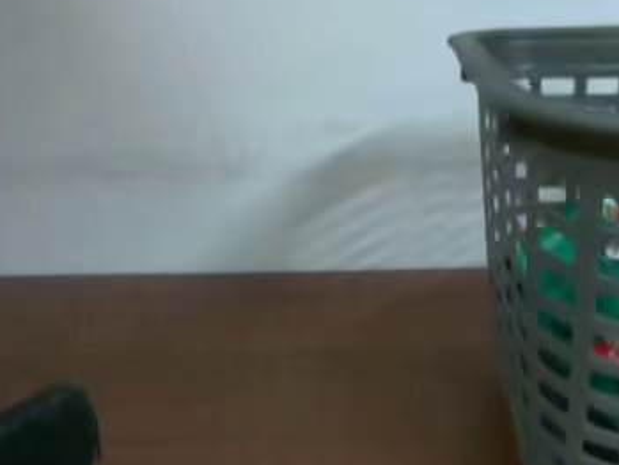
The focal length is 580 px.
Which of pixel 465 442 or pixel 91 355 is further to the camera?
pixel 91 355

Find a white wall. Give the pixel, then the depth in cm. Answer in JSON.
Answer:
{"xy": [148, 98], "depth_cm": 62.3}

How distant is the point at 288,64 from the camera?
0.590 m

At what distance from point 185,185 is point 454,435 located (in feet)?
1.289

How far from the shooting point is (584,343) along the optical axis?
0.832ft

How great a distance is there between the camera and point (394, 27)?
22.09 inches

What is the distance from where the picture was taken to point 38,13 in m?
0.602

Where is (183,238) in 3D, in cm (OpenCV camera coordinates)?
(-14.0, 0.6, 68.6)

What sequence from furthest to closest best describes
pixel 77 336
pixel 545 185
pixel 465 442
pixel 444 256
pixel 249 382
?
pixel 444 256, pixel 77 336, pixel 249 382, pixel 465 442, pixel 545 185

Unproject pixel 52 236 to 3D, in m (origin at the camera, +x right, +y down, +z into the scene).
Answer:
(-0.288, 0.004, 0.706)

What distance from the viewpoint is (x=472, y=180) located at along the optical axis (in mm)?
613

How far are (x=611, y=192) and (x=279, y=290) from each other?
18.51 inches

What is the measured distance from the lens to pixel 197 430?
18.40 inches

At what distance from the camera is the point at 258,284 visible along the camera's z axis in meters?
0.663

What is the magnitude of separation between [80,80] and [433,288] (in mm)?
427

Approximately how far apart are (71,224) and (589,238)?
0.605 meters

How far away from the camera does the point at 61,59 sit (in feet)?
2.030

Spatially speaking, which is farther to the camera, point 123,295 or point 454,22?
point 123,295
